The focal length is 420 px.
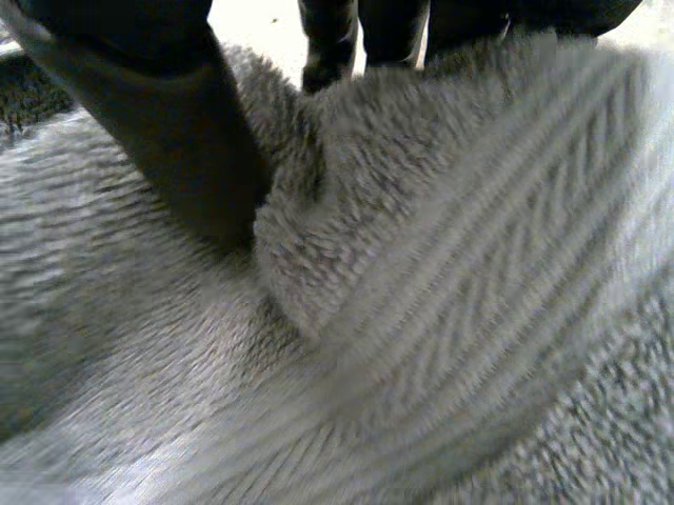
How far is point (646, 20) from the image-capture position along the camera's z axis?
41.1cm
